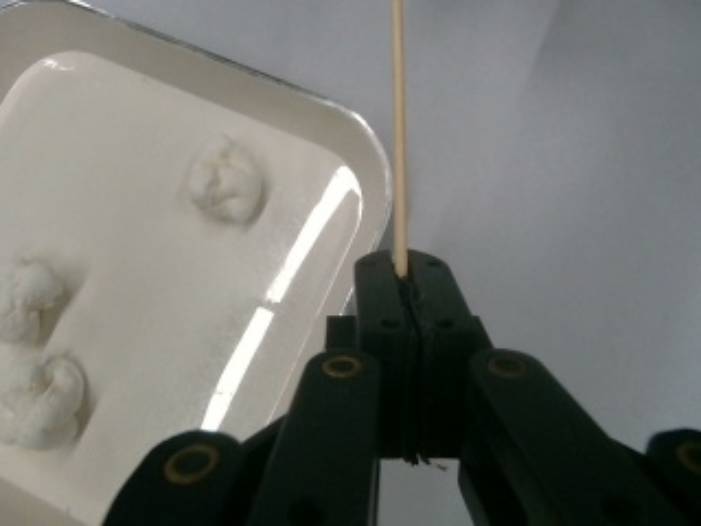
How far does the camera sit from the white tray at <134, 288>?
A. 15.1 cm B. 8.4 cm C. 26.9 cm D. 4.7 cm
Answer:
A.
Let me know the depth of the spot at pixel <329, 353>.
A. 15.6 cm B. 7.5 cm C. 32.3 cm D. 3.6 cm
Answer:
B.
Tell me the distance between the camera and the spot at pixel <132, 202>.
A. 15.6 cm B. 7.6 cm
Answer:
A.
